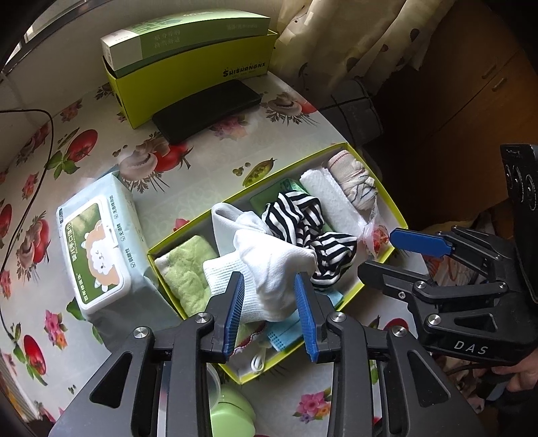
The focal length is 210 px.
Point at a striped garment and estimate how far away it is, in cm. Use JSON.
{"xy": [294, 219], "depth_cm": 18.0}
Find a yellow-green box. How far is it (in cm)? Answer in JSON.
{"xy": [348, 285], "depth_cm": 22.3}
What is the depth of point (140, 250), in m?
0.150
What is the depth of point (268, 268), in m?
0.130
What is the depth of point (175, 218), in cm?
21.5
